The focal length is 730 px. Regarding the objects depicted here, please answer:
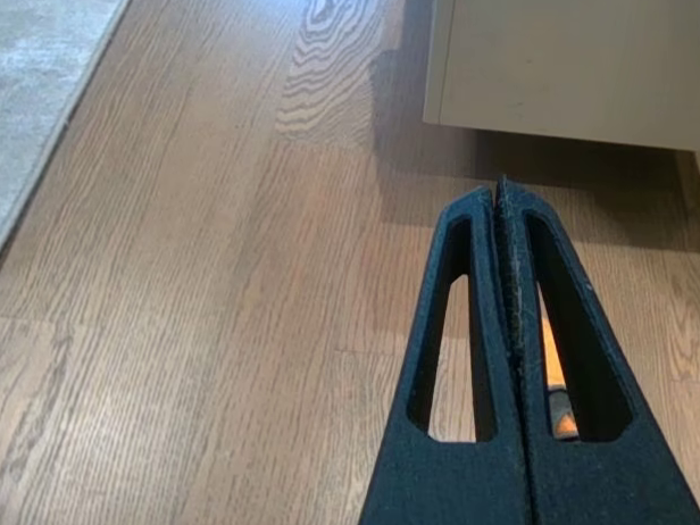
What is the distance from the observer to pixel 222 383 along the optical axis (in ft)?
2.604

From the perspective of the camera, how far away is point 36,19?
1.116m

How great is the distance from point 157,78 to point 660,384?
2.568 ft

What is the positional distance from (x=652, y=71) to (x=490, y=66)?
17.9 centimetres

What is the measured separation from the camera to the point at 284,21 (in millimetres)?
1135

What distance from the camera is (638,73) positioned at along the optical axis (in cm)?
76.2

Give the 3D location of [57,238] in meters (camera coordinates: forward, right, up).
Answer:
(0.901, -0.344, 0.031)

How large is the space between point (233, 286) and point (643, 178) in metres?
0.566

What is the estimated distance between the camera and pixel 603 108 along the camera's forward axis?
2.655ft

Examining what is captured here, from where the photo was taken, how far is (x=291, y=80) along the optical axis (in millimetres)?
1062

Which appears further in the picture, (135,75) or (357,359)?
(135,75)

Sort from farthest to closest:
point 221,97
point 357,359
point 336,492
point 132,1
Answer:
1. point 132,1
2. point 221,97
3. point 357,359
4. point 336,492

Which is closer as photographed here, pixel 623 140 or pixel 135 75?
pixel 623 140

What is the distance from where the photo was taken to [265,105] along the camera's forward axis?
1030mm

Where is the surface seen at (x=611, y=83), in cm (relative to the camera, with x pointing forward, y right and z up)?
(77.8, 29.0, 20.1)

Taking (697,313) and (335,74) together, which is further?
(335,74)

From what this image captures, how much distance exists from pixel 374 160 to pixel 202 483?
459mm

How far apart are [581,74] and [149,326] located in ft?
1.808

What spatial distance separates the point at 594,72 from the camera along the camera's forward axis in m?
0.769

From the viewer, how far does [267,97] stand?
1039 millimetres

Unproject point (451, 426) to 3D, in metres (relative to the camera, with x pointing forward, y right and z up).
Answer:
(0.795, 0.110, -0.178)

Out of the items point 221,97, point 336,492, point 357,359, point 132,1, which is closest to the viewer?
point 336,492

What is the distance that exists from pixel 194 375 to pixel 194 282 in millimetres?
119
